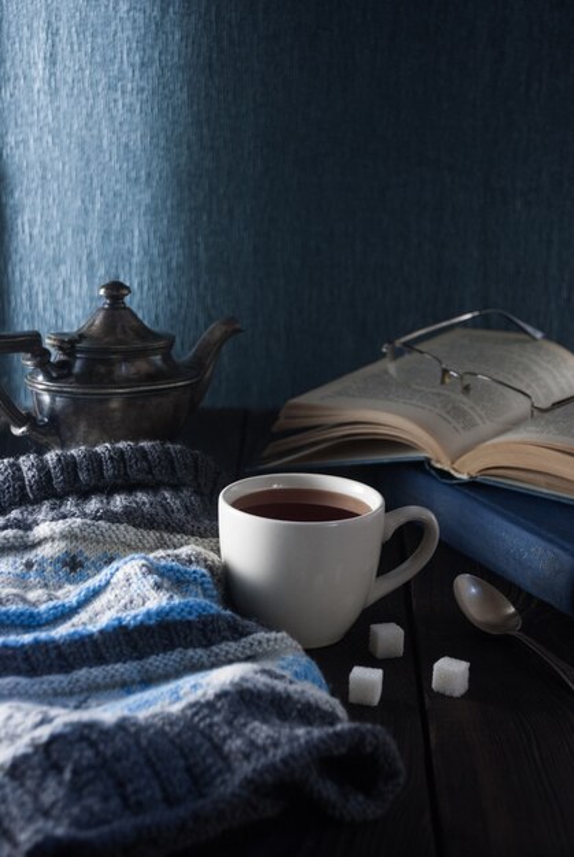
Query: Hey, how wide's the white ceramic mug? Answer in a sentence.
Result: Width-wise, the white ceramic mug comes in at 8.2 cm.
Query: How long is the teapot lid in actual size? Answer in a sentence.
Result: Measured along its longest side, the teapot lid is about 7.4 cm.
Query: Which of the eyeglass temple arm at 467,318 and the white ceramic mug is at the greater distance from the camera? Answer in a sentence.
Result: Of the eyeglass temple arm at 467,318 and the white ceramic mug, the more distant from the viewpoint is the eyeglass temple arm.
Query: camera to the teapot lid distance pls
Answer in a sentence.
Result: The range from the camera to the teapot lid is 98.5 cm.
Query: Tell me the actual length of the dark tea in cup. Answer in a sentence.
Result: Lengthwise, the dark tea in cup comes in at around 6.8 cm.
